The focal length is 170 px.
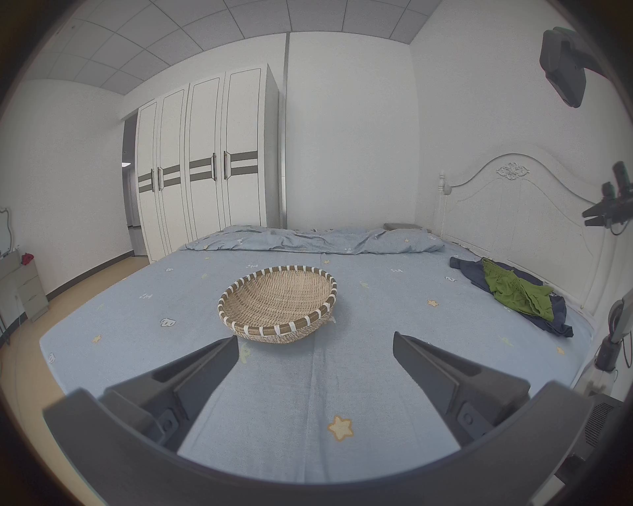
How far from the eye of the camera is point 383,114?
149.8cm

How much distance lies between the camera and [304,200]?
182.5 centimetres

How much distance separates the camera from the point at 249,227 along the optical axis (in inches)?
47.44

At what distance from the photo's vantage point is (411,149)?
161.9cm

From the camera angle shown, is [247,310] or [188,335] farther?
[247,310]

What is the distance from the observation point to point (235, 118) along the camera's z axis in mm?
1100

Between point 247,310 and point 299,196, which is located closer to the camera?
point 247,310

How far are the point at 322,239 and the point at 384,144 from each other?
1503 millimetres

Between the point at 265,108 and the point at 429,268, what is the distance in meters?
1.625

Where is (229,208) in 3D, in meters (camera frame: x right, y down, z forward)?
(-0.753, -0.387, 1.347)

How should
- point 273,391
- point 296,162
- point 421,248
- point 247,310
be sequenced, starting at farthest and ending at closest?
point 296,162 > point 421,248 > point 247,310 > point 273,391

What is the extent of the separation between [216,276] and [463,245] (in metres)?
1.552

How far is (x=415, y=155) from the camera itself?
164.2cm

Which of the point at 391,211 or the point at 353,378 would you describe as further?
the point at 391,211

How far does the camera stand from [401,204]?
181.7cm

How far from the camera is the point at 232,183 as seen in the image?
50.31 inches

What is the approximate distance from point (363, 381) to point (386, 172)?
1.978 metres

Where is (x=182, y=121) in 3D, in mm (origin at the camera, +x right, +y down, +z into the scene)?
(-1243, -1221, 1064)

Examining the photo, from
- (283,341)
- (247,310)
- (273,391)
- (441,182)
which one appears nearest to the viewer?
(273,391)

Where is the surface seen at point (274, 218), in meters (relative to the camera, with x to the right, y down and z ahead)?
(-0.415, -0.344, 1.645)

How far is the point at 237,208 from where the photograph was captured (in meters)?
1.348

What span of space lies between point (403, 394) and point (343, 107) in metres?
2.236

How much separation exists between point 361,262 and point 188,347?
0.690m
